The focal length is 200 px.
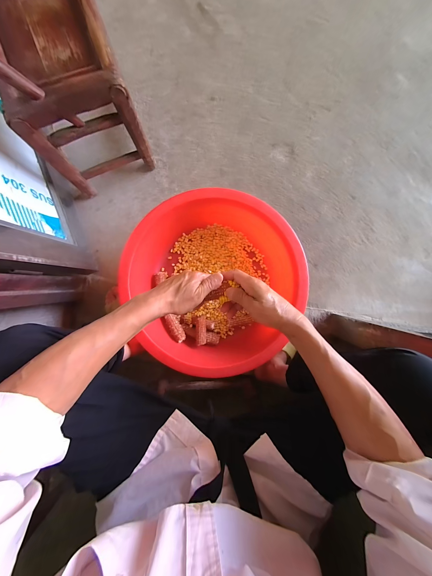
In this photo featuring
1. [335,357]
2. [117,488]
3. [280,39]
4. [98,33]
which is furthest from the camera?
[280,39]

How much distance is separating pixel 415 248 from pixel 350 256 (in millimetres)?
218

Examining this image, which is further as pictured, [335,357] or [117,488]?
[117,488]

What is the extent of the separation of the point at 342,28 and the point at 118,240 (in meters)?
1.036

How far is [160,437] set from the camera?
0.382 m

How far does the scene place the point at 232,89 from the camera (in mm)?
683

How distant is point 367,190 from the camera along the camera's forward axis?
692mm

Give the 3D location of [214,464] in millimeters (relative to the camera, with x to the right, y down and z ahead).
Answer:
(-3, 301, 340)

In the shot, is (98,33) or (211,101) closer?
(98,33)

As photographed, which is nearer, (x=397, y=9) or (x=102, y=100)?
(x=102, y=100)

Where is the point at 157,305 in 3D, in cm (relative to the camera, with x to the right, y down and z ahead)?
(-9.0, 2.7, 30.7)

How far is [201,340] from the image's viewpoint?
625mm

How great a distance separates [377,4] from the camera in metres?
0.659

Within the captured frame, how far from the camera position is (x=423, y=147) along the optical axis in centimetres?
68.3

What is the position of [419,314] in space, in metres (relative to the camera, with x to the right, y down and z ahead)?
(0.708, 0.092, 0.692)

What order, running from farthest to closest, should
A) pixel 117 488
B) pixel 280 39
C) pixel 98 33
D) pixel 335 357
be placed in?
pixel 280 39
pixel 98 33
pixel 117 488
pixel 335 357

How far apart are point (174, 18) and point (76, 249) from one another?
842 millimetres

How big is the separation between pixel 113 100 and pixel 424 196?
0.977 m

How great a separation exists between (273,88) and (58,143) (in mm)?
693

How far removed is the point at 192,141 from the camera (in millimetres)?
693

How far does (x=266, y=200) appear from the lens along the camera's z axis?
27.41 inches

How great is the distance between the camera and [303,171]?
69.3cm

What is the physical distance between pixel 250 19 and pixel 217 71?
0.189 meters
